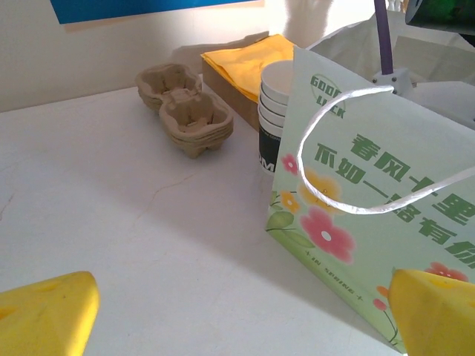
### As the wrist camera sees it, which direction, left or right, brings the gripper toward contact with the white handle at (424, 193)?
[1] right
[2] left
1

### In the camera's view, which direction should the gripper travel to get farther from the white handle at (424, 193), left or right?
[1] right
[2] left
2

